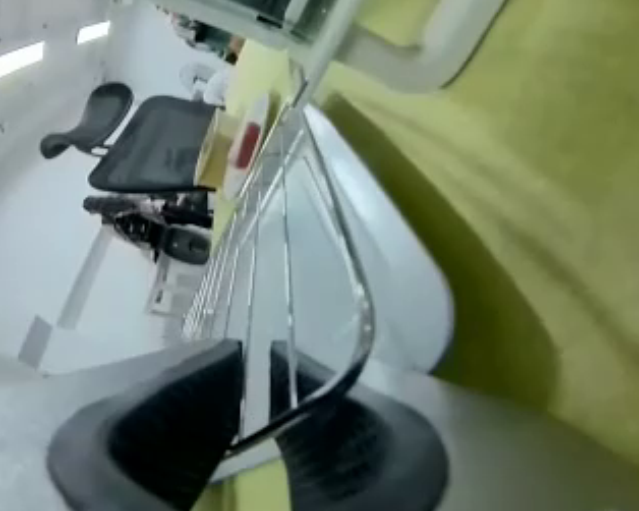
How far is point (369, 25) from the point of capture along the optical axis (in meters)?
0.168

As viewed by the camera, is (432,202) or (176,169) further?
(176,169)

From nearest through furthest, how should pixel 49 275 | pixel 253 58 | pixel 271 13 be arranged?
pixel 271 13
pixel 253 58
pixel 49 275

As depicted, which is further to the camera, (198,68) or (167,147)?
(198,68)

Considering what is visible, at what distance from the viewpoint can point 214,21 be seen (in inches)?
8.95

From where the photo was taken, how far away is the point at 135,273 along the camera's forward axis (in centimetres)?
279.2

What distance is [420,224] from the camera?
0.115 meters

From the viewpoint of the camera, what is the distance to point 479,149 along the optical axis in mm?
96

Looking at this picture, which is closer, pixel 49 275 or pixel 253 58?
pixel 253 58

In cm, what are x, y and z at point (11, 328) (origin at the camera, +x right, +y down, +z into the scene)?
(-226.6, 69.4, 164.9)

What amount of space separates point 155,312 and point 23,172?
234.3 centimetres

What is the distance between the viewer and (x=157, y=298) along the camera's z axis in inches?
100.80

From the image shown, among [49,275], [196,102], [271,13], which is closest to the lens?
[271,13]

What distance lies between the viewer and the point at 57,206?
255.2 centimetres

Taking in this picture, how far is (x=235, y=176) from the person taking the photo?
37.7cm

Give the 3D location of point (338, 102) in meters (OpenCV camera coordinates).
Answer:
(0.016, -0.100, 0.189)

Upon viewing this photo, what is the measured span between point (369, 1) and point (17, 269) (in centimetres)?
326.8

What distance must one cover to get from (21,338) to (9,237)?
1.143 meters

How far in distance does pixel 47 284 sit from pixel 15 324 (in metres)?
0.545

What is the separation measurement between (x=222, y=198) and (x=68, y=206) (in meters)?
3.387

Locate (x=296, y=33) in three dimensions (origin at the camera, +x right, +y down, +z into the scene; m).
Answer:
(-0.016, -0.216, 0.252)

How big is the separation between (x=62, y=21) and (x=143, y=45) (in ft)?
5.110

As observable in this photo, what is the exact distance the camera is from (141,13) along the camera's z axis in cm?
349.5
